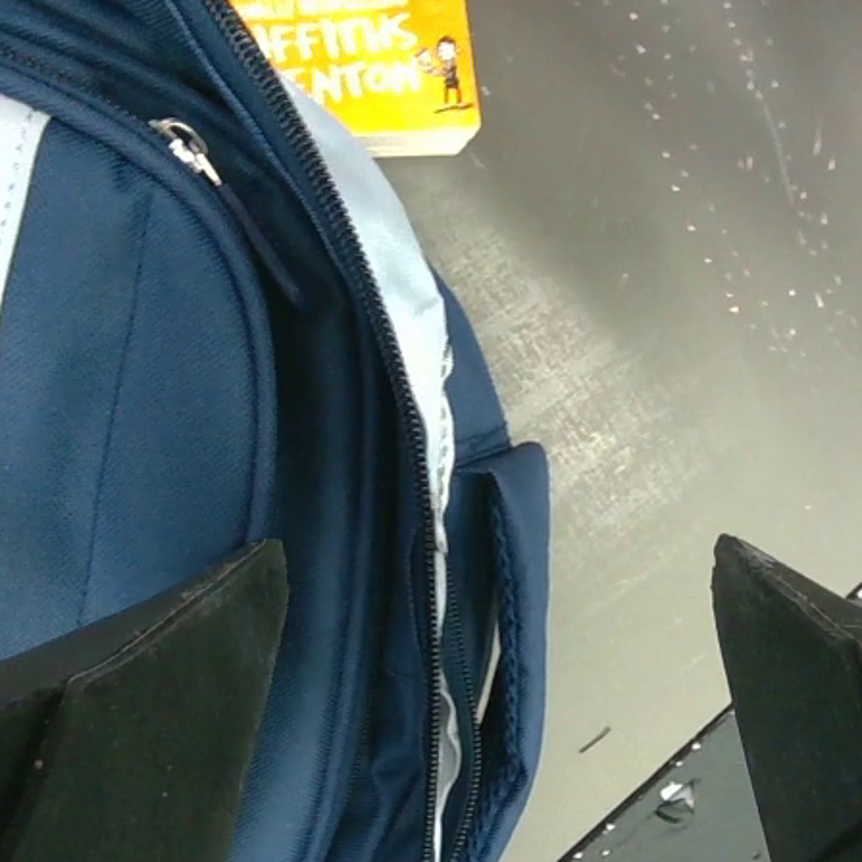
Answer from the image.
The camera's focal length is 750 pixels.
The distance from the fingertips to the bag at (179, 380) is 7.2 centimetres.
